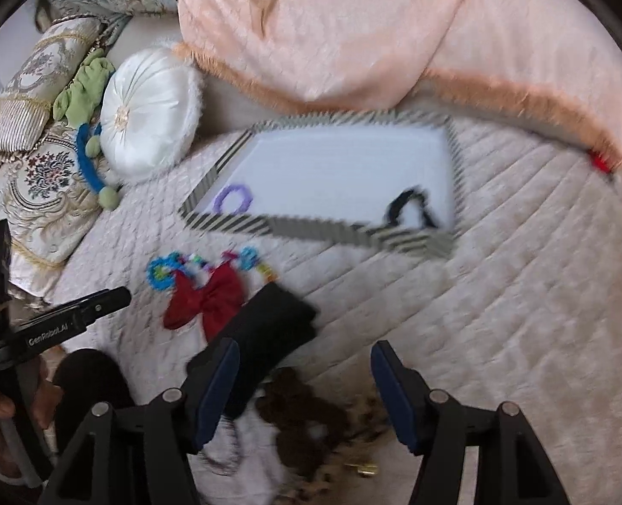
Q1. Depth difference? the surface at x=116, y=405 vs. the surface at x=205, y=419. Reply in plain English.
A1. In this image, the surface at x=116, y=405 is behind the surface at x=205, y=419 by roughly 124 mm.

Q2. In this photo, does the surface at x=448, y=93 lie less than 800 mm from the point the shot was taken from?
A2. yes

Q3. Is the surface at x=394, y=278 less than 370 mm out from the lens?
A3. yes

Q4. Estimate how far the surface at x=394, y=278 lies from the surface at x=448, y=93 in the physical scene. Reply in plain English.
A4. The surface at x=448, y=93 and the surface at x=394, y=278 are 340 mm apart.

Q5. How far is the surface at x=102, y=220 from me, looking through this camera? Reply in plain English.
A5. The camera's distance to the surface at x=102, y=220 comes out to 529 mm.

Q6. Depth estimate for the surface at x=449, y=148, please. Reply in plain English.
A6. The range from the camera to the surface at x=449, y=148 is 281 mm.

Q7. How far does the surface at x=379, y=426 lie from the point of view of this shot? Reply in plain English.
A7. The scene depth at the surface at x=379, y=426 is 126 mm.

